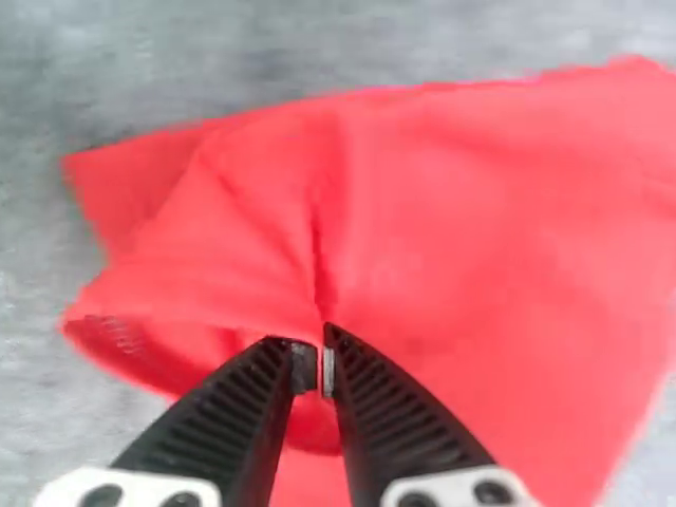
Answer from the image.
Estimate depth: the red shirt at pixel 444,211. A rough figure will do. Answer: 16 cm.
Is the spot at 598,87 at less than 40 cm from the camera? (yes/no) Answer: Yes.
How much more distant from the viewpoint is the spot at 504,252 than the spot at 276,410? A rough figure will do. Answer: 7 cm.
Does the spot at 136,454 lie farther from the camera than the spot at 646,344? (yes/no) Answer: No.
Is the spot at 624,297 less than 9 cm away from where the picture was taken? (yes/no) Answer: No.
distance the red shirt at pixel 444,211 and the spot at 136,454
A rough figure will do. Answer: 11 cm.
